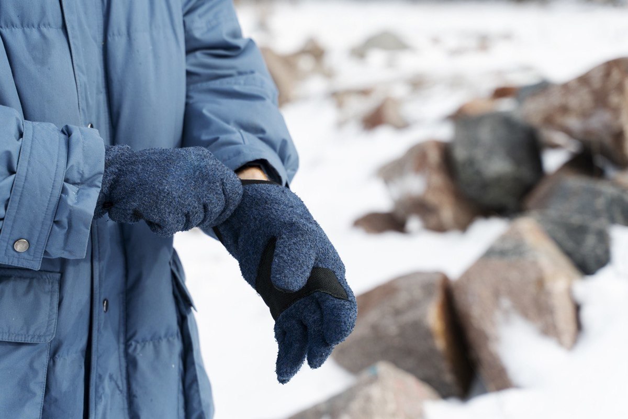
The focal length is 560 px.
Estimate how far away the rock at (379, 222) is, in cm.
390.8
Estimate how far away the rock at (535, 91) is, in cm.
456.2
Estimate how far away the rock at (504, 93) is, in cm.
541.4
